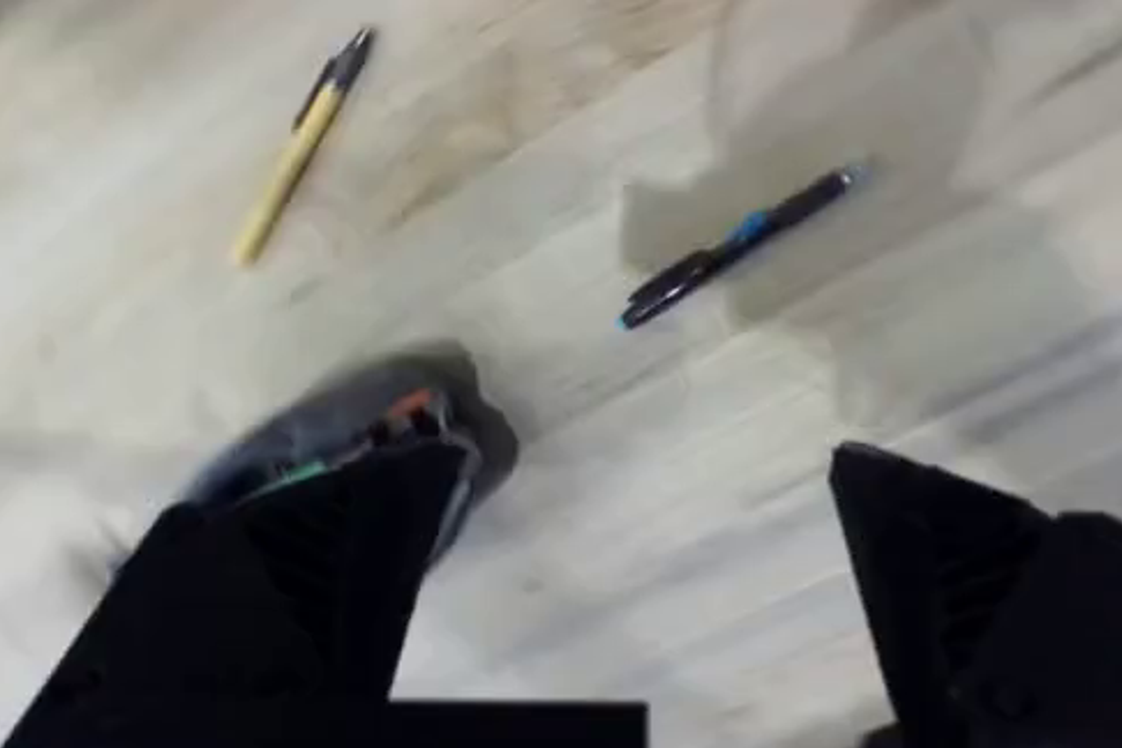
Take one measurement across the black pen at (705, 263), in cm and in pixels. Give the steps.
True size ≈ 13.6 cm
Edge pixels: (618, 320), (855, 167)
Size in pixels = √((855 - 618)² + (320 - 167)²) = 282 px
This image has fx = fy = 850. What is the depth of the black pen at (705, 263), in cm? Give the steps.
Depth = focal length × true size / size in pixels = 850 × 13.6 / 282 = 41.0 cm
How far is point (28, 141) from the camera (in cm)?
46.6
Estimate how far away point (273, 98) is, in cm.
43.7
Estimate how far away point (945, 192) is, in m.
0.398
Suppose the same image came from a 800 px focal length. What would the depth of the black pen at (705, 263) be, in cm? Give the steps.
Depth = focal length × true size / size in pixels = 800 × 13.6 / 282 = 38.6 cm
